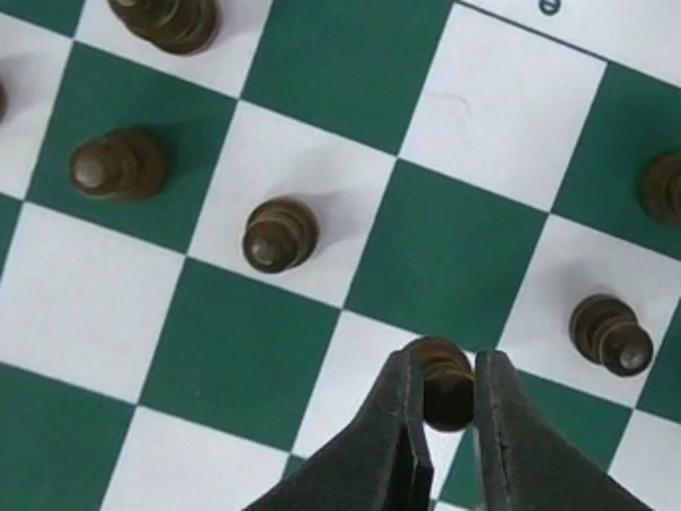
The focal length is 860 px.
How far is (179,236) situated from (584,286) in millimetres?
93

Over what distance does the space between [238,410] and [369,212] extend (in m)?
0.055

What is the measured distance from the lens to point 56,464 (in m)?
0.209

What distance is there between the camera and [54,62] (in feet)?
0.644

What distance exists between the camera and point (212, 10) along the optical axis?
7.40 inches

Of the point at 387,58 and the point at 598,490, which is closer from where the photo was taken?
the point at 598,490

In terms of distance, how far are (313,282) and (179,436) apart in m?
0.048

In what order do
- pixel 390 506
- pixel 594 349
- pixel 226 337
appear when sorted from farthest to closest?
pixel 226 337 → pixel 594 349 → pixel 390 506

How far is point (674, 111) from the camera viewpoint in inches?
7.46

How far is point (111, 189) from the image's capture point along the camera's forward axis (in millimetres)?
175

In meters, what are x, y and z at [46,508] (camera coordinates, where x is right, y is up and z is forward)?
(-0.068, -0.059, 0.210)

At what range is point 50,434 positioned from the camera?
8.17 inches

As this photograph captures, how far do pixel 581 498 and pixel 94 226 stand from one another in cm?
14.6

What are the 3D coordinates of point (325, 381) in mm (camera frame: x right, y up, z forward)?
(-3, -29, 203)

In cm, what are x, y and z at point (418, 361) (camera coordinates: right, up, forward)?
(1.3, -1.7, 13.8)

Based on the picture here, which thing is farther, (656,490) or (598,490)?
(656,490)

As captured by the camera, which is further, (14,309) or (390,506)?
(14,309)

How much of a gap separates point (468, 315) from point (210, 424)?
2.56 inches

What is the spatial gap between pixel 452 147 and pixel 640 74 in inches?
1.80

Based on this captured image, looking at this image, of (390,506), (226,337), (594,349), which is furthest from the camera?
(226,337)

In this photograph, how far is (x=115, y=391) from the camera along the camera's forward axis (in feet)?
0.674

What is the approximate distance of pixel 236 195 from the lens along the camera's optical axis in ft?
0.649

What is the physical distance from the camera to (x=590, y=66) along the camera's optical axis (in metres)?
0.189
